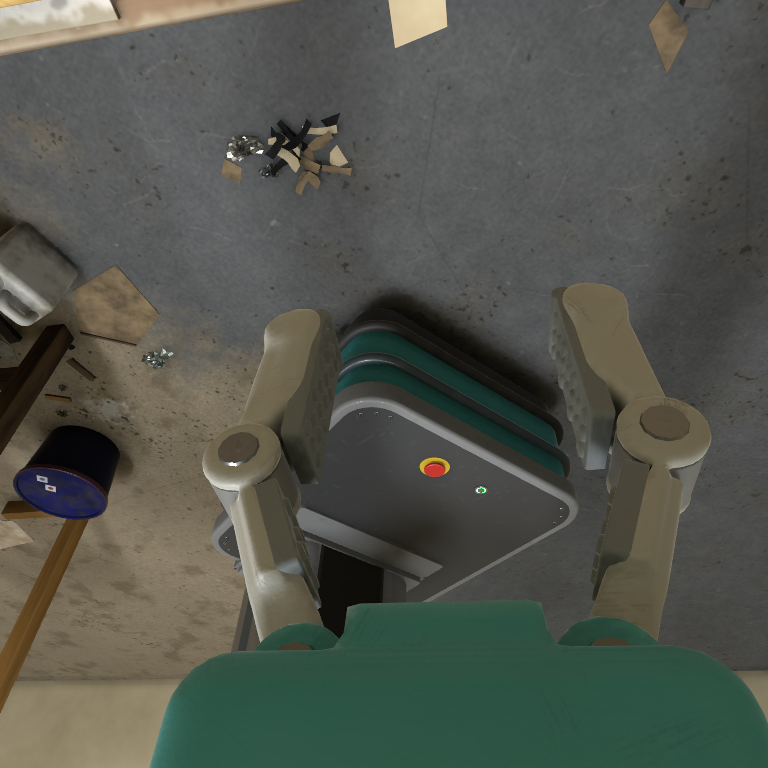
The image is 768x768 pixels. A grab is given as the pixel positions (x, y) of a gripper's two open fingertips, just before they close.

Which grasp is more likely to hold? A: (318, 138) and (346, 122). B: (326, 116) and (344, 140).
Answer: B

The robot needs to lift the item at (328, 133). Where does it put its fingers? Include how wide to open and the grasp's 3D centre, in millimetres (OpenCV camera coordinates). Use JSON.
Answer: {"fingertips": [[320, 120], [343, 141]], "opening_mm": 43, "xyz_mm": [-74, -360, 856]}

